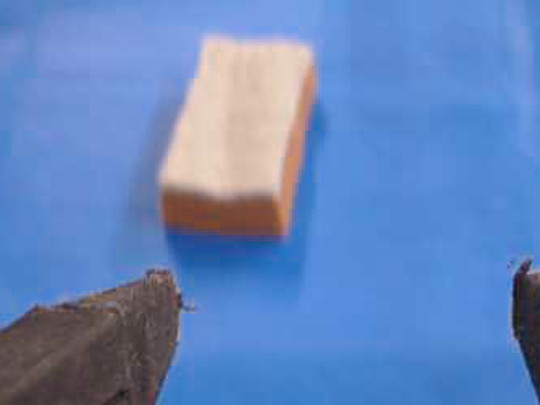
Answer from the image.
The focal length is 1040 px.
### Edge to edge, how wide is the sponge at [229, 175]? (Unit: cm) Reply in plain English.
The sponge at [229, 175] is roughly 6.0cm across.

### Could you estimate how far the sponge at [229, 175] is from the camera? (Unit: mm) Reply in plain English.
The distance between the lens and the sponge at [229, 175] is 450mm.

